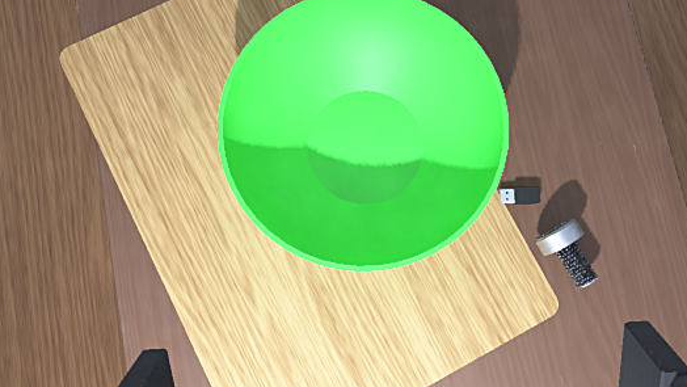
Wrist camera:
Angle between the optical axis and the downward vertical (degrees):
9 deg
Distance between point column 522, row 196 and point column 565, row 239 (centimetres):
5 cm
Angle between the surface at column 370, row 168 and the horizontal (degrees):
0 deg
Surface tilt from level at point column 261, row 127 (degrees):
48 deg
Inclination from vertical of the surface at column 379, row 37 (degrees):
39 deg
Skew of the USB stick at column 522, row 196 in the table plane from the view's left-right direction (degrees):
1 deg
